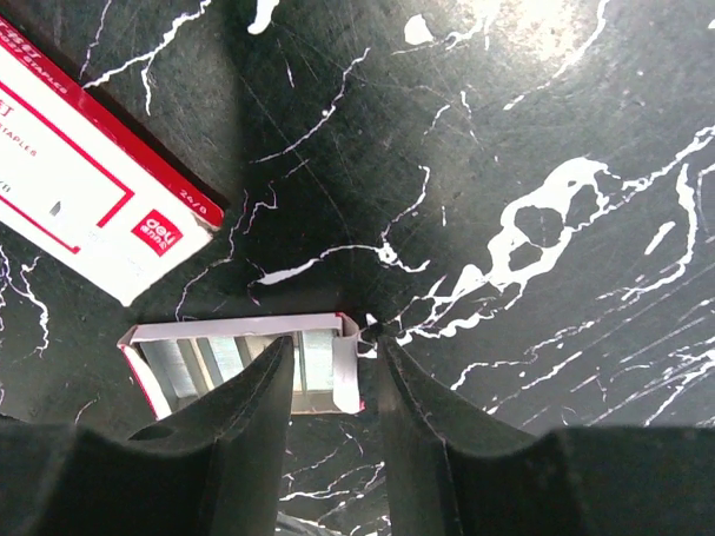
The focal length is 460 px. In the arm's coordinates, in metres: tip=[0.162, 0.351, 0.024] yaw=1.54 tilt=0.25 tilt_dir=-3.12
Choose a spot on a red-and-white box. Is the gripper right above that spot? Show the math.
Red-and-white box: pixel (51, 164)
Spot straight below the gripper: (334, 345)
Gap right in the image ≈ -0.065 m
Gap up in the image ≈ 0.064 m
Image right, in the arm's axes = (cos(yaw), sin(yaw)) = (cos(1.54), sin(1.54)) = (0.031, 1.000)
Image up, in the arm's axes = (-sin(yaw), cos(yaw)) = (-1.000, 0.031)
Move = gap right * image right + gap up * image up = -0.065 * (0.031, 1.000) + 0.064 * (-1.000, 0.031) = (-0.066, -0.063) m
Goal = tip + move = (0.162, 0.351) + (-0.066, -0.063) = (0.096, 0.288) m
Distance to move = sqrt((-0.066)^2 + (-0.063)^2) = 0.091 m
Lined up (within 0.02 m)? 0.091 >= 0.02, so no
